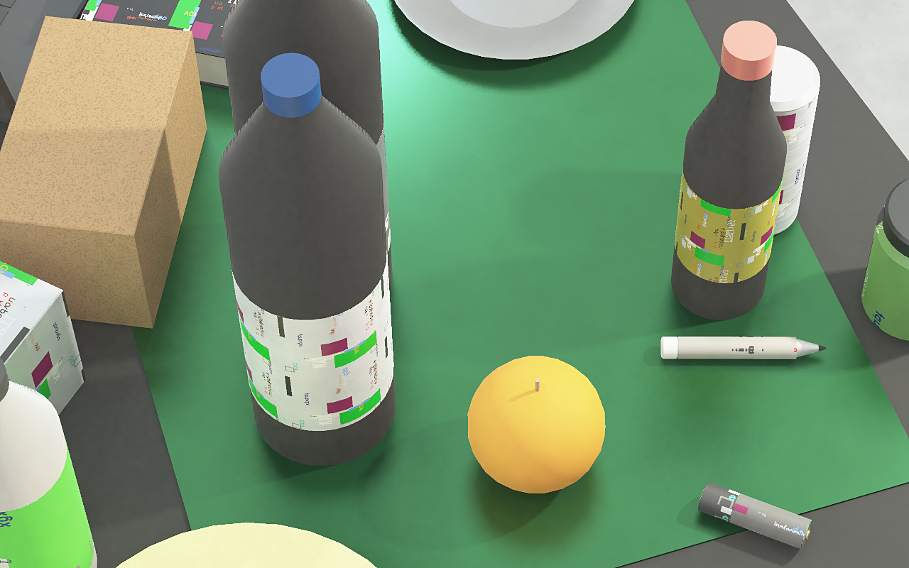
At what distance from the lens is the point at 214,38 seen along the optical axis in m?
1.597

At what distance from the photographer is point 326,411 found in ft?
4.559

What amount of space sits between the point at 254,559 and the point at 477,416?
6.10 inches

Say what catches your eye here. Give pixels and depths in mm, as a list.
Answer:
- marker [736,347]: 1470 mm
- bottle [731,183]: 1386 mm

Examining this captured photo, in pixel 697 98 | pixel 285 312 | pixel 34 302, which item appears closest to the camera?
pixel 285 312

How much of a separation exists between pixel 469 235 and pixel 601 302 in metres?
0.099

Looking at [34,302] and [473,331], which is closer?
[34,302]

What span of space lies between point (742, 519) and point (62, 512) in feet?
1.300

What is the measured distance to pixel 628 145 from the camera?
5.188ft

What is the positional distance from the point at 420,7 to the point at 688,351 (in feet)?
1.092

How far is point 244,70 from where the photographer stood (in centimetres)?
131.3

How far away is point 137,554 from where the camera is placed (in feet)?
4.544

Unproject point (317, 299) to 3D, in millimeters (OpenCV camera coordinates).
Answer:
(-75, 9, 1298)

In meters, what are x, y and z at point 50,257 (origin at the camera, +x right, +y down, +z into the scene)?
(-0.247, -0.016, 1.451)

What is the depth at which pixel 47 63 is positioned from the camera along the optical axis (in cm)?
149.9

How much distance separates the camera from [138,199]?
56.46 inches

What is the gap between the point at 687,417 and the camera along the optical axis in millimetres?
1456

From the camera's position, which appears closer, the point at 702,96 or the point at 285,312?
the point at 285,312
